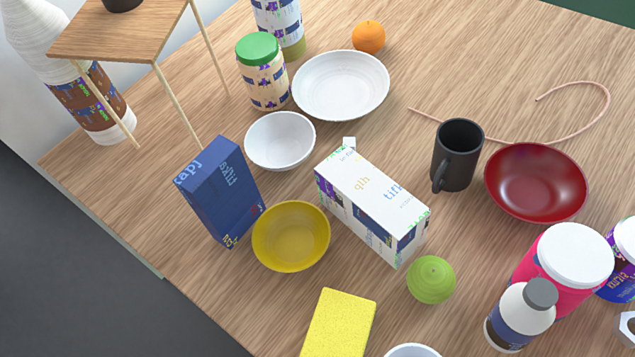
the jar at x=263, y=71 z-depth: 728 millimetres
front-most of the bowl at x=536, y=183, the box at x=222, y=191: the box
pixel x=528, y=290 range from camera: 437 millimetres
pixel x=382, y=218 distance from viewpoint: 560 millimetres
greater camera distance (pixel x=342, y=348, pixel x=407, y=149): pixel x=407, y=149
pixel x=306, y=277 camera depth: 630 millimetres
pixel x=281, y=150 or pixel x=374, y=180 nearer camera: pixel x=374, y=180
